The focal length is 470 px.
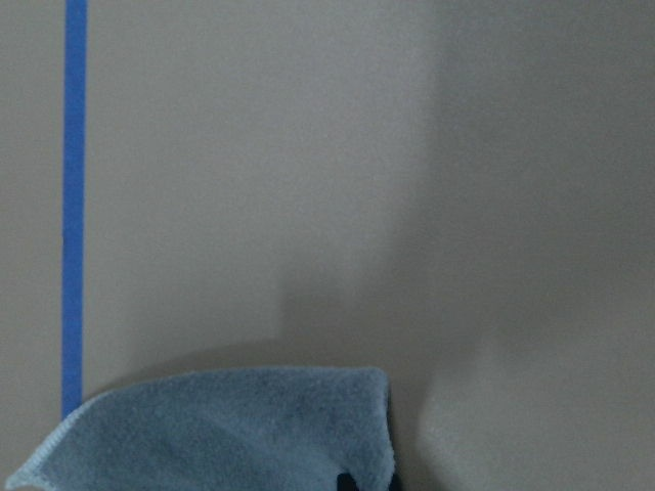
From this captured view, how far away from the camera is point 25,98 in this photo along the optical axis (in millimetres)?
197

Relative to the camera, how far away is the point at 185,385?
173 mm

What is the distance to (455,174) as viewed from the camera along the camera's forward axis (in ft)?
0.541

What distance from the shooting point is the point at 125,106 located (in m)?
0.188

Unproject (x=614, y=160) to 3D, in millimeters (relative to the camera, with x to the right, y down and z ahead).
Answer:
(94, -28, 155)

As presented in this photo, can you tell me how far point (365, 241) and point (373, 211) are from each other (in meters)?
0.012

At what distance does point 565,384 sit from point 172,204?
0.523 feet

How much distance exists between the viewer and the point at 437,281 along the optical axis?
169mm

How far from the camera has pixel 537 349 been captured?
6.48 inches

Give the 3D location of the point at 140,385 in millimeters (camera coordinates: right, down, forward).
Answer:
(-72, 54, 181)

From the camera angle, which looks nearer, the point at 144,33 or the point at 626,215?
the point at 626,215

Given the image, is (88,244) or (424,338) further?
(88,244)

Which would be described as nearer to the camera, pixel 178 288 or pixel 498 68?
pixel 498 68

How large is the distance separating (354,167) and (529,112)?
0.062 metres

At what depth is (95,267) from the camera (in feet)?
0.644

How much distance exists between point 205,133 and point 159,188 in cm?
2.9

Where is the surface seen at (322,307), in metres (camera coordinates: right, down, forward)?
(-0.002, 0.024, 0.178)

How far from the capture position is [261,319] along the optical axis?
18.3 centimetres

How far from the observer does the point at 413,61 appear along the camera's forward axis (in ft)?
0.539

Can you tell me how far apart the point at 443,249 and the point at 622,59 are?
83mm
